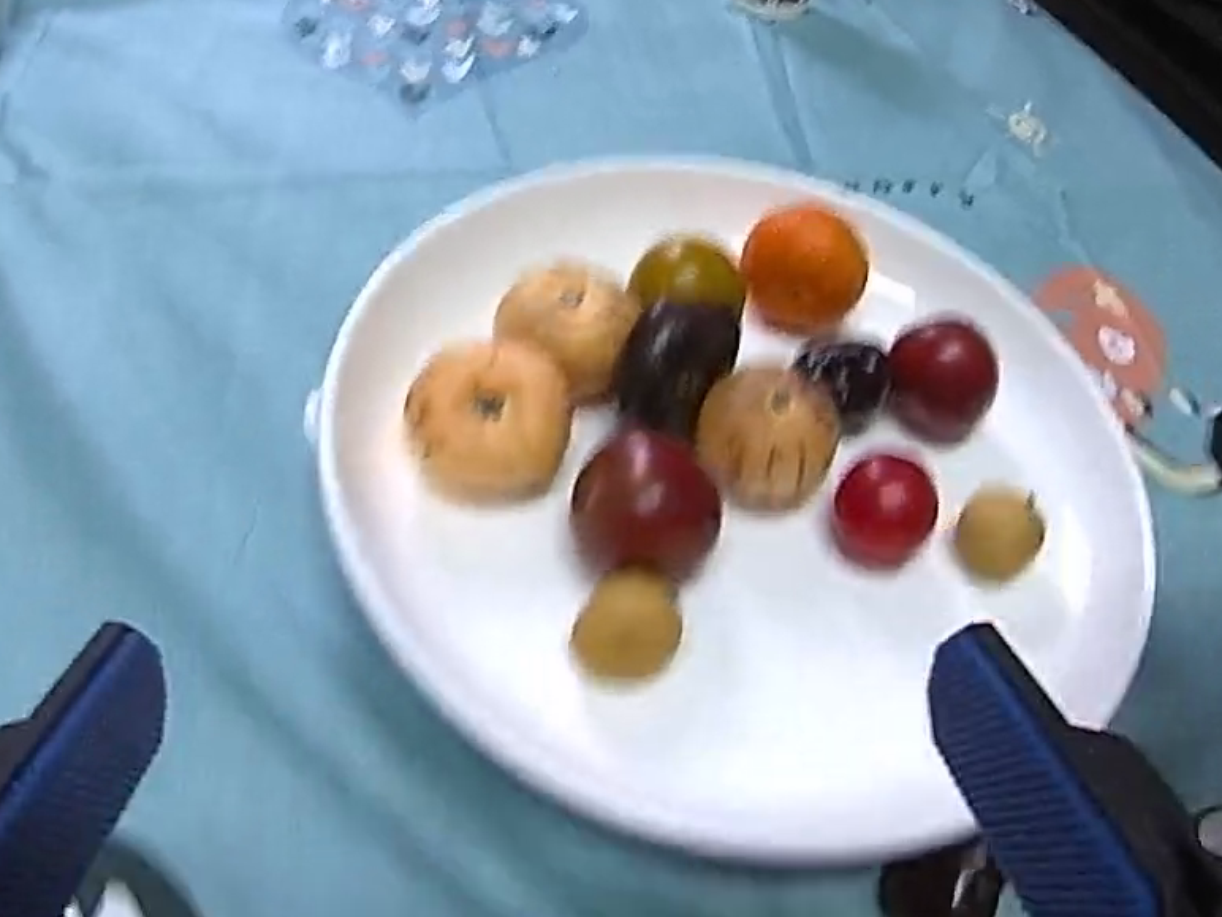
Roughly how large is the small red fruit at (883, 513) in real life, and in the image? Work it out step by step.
Actual size ≈ 3.3 cm
Edges: (865, 567), (902, 457)
Apparent size = √((902 - 865)² + (567 - 457)²) = 116 px
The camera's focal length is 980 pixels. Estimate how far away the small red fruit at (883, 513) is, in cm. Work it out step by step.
Depth = focal length · actual size / apparent size = 980 · 3.3 / 116 = 27.9 cm
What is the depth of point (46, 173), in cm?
37.1
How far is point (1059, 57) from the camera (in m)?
0.537
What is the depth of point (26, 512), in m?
0.257
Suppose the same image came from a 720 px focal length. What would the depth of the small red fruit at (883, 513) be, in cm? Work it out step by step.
Depth = focal length · actual size / apparent size = 720 · 3.3 / 116 = 20.5 cm
